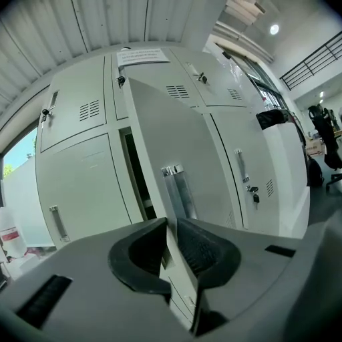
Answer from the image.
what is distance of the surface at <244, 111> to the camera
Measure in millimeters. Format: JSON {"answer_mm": 362}
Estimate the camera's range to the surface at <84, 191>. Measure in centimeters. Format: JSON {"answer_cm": 22.3}
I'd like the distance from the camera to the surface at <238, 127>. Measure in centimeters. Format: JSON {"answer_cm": 33.6}
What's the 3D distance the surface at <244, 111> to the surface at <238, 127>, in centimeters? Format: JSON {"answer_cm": 12.6}
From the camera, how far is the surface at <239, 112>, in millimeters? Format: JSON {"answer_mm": 352}
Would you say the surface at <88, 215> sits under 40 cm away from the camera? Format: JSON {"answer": true}
